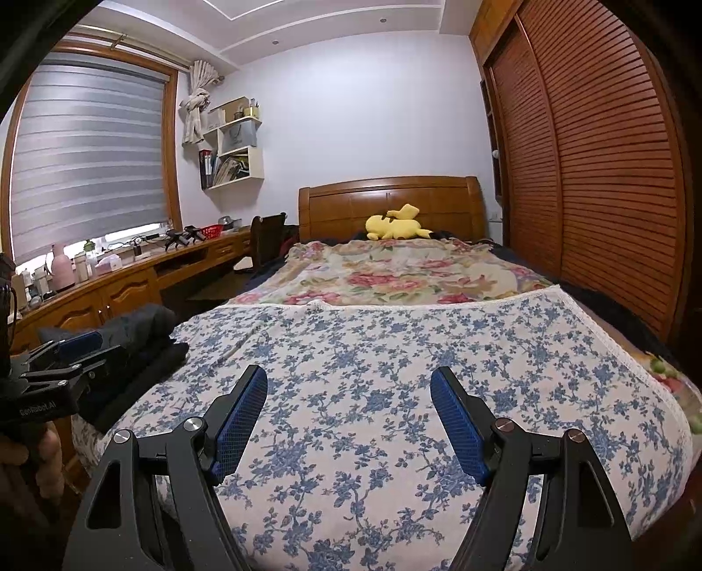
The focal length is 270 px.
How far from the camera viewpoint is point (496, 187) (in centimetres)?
171.5

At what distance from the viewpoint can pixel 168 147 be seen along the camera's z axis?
1447 millimetres

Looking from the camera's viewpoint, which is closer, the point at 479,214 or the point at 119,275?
the point at 119,275

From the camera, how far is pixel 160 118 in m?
1.322

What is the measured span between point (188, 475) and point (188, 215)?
2226mm

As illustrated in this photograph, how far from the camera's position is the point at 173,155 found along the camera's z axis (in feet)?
4.955

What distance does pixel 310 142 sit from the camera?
1866mm

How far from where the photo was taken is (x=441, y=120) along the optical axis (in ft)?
5.436

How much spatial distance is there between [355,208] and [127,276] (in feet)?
5.063

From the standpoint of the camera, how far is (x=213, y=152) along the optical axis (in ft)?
6.005

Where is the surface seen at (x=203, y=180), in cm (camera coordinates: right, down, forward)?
(-117.2, -97.7, 185.9)

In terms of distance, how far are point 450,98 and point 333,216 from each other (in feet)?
4.458

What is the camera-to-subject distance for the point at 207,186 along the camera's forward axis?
1.878 metres

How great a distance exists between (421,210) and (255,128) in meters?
1.481

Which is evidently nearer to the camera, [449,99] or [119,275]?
[119,275]

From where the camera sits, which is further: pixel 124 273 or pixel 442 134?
pixel 442 134

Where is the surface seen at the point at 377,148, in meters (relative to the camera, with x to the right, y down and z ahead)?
(0.233, -1.140, 1.818)

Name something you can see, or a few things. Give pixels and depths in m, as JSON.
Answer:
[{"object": "wooden bench", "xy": [145, 272], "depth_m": 1.039}]
